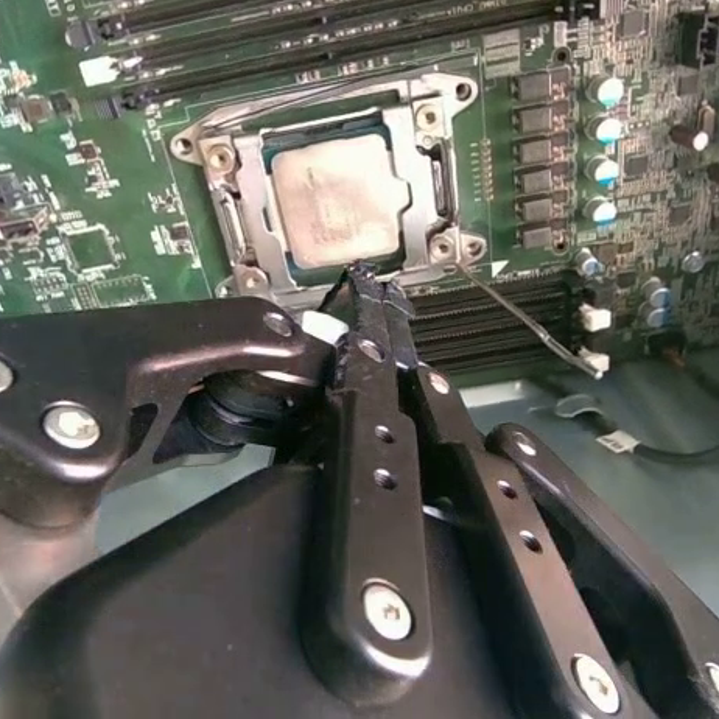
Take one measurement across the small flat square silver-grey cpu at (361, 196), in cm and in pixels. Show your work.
Real size ≈ 4.4 cm
Edges: (280, 214), (406, 187)
Apparent size = √((406 − 280)² + (214 − 187)²) = 129 px
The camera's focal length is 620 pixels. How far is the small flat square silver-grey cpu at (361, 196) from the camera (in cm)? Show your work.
Depth = focal length × real size / apparent size = 620 × 4.4 / 129 = 21.1 cm
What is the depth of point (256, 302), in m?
0.114
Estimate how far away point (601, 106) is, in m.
0.202
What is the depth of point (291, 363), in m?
0.109
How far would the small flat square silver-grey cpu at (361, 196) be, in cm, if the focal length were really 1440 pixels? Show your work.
Depth = focal length × real size / apparent size = 1440 × 4.4 / 129 = 49.1 cm
